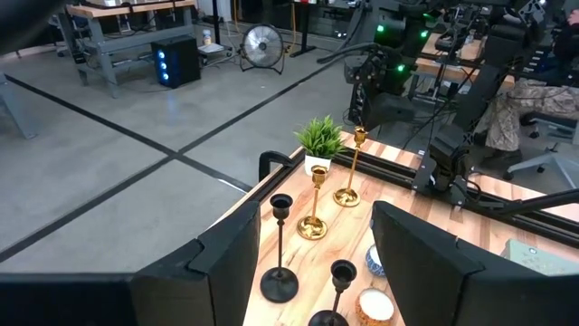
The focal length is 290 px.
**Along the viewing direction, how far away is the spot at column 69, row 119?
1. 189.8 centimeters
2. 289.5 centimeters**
2

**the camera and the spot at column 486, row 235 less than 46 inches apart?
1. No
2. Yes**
2

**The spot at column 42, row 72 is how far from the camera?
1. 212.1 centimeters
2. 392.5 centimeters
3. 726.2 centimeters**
2

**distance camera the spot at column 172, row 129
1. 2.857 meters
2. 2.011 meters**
1

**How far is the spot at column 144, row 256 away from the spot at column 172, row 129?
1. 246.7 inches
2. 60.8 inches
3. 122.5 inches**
2

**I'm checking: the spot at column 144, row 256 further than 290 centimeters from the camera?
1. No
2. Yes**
1

